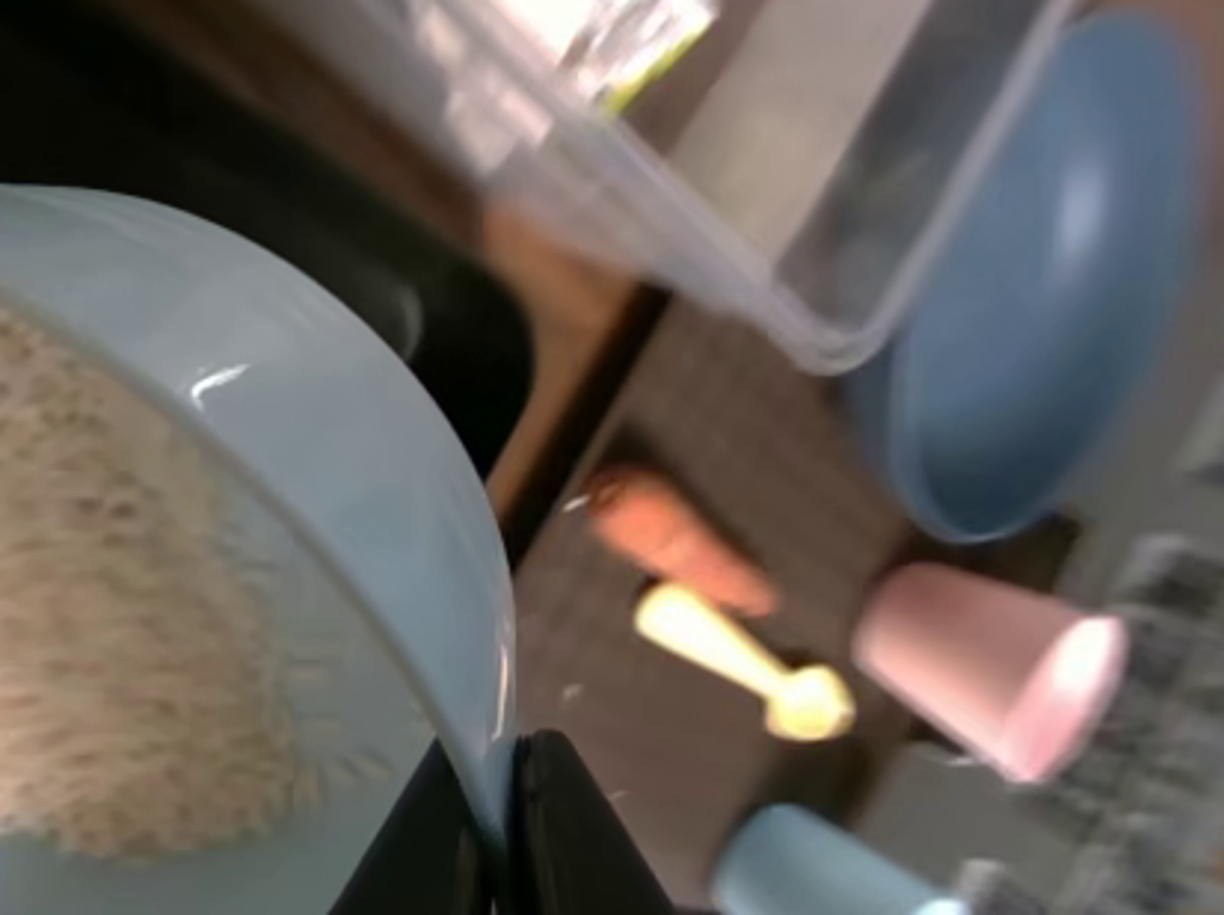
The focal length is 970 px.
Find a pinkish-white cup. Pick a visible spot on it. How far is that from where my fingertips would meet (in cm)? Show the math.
Where the fingertips would meet: at (480, 777), depth ≈ 9.5 cm
Pinkish-white cup: at (988, 652), depth ≈ 39.4 cm
Forward = object depth − fingertip depth = 39.4 − 9.5 = 29.9 cm
Right of the fingertips ≈ 20.6 cm
Down from the fingertips ≈ 5.5 cm
Total distance = √(forward² + right² + down²) = √(29.9² + 20.6² + 5.5²) = 36.7 cm
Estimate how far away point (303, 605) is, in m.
0.12
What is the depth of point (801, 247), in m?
0.23
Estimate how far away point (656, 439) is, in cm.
33.2
